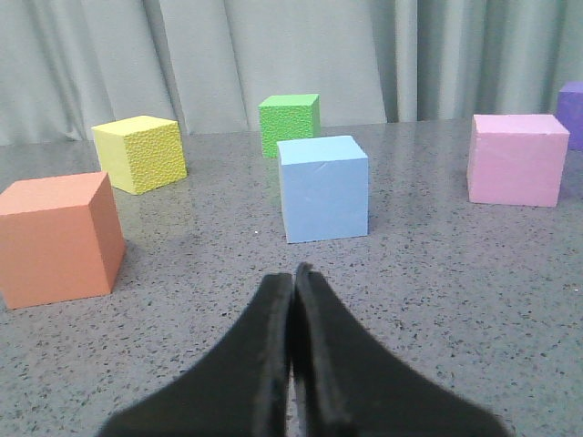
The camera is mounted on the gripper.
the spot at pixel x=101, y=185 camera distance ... 29.0 centimeters
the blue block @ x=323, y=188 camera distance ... 31.0 centimeters
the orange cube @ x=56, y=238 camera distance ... 26.0 centimeters
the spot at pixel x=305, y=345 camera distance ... 9.3 centimeters
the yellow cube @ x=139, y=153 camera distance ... 42.6 centimeters
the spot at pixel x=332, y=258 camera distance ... 30.2 centimeters
